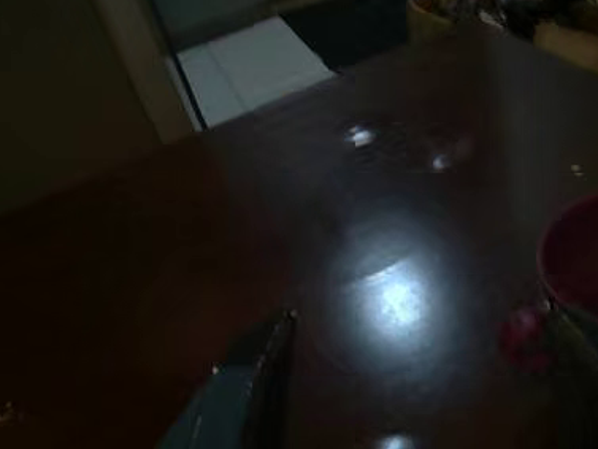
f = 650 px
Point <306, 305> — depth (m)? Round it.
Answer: 0.38 m
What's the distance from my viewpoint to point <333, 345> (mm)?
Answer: 343 mm
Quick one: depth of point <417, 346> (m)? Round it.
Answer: 0.32 m
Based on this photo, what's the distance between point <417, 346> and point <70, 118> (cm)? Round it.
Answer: 81 cm
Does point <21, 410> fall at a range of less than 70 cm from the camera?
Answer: yes
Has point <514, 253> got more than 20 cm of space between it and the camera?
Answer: yes
